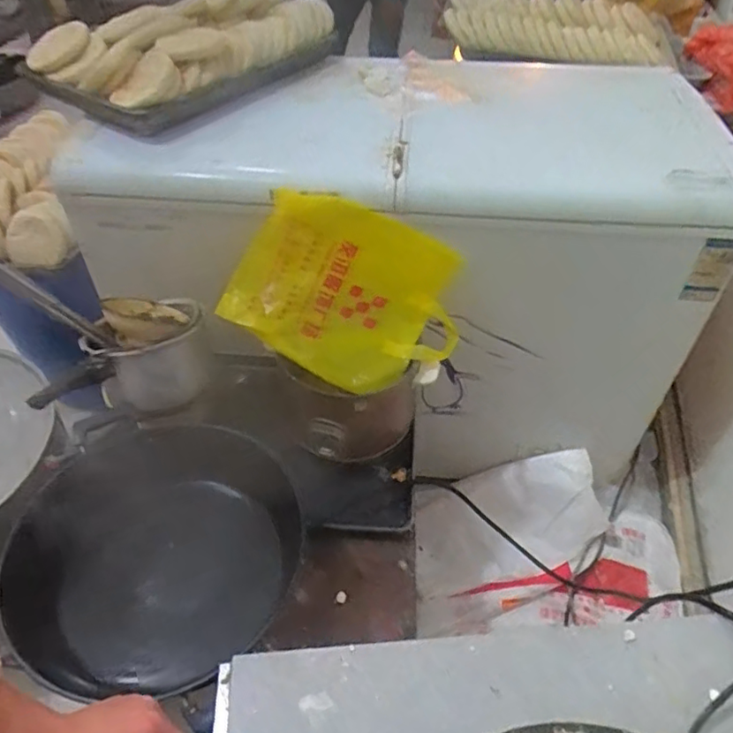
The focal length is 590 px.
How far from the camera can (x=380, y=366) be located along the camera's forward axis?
3.317 feet

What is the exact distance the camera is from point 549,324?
115.0 cm

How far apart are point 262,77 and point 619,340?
826 millimetres

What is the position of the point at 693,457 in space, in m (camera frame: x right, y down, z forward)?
(0.818, 0.226, 1.486)

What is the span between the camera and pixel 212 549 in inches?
33.84

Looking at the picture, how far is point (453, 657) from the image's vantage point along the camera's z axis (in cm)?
55.1

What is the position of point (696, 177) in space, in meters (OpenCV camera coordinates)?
(0.519, -0.297, 0.936)

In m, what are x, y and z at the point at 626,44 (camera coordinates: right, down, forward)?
(0.570, -0.705, 1.303)

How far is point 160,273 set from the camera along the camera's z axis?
1.192 meters

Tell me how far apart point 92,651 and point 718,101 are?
1.519 m

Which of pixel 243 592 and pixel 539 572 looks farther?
pixel 539 572

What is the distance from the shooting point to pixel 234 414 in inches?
42.60

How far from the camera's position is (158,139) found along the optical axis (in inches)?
39.45

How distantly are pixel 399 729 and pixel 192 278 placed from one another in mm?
947

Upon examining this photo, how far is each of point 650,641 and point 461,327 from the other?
0.669 metres

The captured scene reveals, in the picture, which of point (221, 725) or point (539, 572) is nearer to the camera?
point (221, 725)

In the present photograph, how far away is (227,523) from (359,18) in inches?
70.76

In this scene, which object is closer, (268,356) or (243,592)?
(243,592)

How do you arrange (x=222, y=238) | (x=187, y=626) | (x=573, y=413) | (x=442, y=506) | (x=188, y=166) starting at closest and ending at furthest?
(x=187, y=626) → (x=188, y=166) → (x=222, y=238) → (x=573, y=413) → (x=442, y=506)

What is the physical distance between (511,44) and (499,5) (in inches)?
3.31

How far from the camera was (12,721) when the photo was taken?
0.388m

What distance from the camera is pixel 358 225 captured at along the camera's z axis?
3.236 feet

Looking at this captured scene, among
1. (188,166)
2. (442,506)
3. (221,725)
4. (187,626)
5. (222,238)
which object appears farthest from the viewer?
(442,506)
